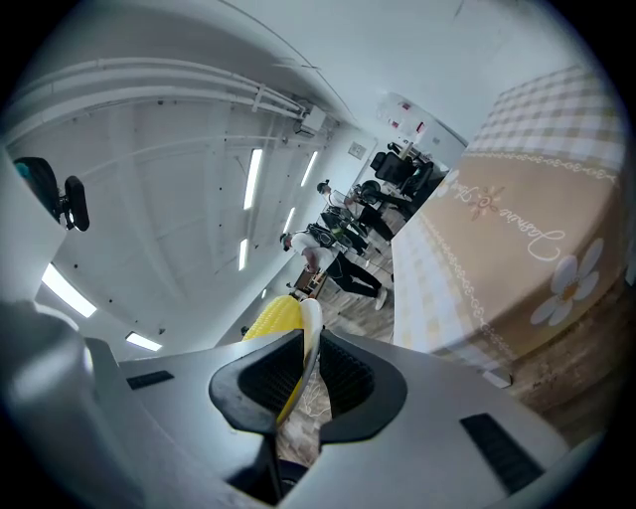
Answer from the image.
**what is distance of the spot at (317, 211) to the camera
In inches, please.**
208.6 inches from the camera.

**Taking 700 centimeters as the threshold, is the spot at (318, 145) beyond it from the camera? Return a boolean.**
false

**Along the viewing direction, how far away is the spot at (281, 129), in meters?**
2.723 meters or so.

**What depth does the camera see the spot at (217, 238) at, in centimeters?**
It's roughly 347.6 centimeters from the lens.

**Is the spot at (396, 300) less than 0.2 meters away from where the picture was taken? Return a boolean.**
false

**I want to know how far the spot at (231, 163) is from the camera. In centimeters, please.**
About 252.1 centimeters.

